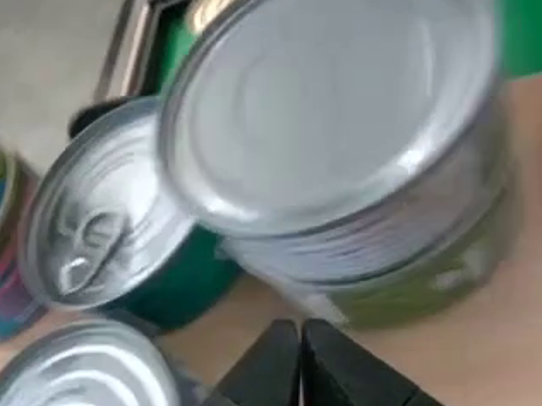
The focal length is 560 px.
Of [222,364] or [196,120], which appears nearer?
[196,120]

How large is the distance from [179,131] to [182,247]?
39 millimetres

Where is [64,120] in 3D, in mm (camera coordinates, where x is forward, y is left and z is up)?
(2156, 807, 319)

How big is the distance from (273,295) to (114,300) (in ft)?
0.166

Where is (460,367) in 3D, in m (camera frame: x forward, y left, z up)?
(0.144, -0.049, -0.043)

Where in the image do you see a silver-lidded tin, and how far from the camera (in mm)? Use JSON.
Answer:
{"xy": [338, 120], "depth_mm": 121}

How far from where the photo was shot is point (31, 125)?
7.387 feet

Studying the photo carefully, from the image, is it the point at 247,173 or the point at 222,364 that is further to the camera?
the point at 222,364

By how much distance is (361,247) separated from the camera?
126mm

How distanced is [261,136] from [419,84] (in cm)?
3.7

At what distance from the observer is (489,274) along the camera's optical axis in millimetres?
152

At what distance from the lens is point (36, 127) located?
7.296 ft

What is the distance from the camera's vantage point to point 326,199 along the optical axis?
11.8cm

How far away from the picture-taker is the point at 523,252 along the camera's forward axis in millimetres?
153

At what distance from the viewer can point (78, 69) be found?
2.306 m

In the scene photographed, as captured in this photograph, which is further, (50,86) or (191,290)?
(50,86)

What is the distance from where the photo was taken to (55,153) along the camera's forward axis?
206.8 cm

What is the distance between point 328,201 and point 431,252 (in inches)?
1.27
